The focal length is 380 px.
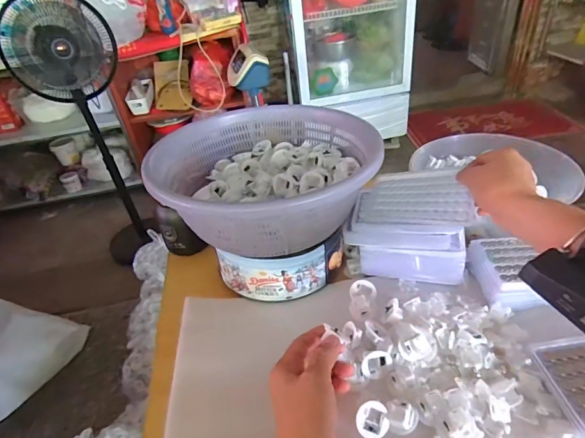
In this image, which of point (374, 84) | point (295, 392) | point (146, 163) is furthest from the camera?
point (374, 84)

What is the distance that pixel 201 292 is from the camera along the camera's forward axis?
0.539 metres

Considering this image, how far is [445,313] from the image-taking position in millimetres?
451

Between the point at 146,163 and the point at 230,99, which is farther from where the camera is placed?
the point at 230,99

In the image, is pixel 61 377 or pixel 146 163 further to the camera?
pixel 61 377

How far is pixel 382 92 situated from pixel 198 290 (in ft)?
6.074

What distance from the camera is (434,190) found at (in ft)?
1.606

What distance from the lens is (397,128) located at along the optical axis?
225.1 cm

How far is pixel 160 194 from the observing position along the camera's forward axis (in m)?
0.420

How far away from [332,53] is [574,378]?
197.4 cm

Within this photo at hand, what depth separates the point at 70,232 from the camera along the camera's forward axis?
155.3 centimetres

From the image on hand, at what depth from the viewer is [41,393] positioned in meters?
1.126

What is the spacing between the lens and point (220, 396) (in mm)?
414

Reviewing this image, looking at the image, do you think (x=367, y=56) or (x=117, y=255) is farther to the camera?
(x=367, y=56)

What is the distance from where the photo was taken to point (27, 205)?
75.27 inches

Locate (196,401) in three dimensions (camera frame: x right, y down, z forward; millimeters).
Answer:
(-99, 189, 395)

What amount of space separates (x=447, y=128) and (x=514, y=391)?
2176mm

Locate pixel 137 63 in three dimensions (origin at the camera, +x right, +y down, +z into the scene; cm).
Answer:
(-86.4, -86.6, 215.9)

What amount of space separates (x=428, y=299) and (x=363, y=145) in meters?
0.213

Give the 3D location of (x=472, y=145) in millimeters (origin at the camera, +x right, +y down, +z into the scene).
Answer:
(308, -125, 652)

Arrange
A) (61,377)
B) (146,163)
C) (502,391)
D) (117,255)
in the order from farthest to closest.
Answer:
1. (117,255)
2. (61,377)
3. (146,163)
4. (502,391)

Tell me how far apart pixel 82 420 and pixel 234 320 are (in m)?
0.974

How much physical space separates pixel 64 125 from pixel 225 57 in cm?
95.1
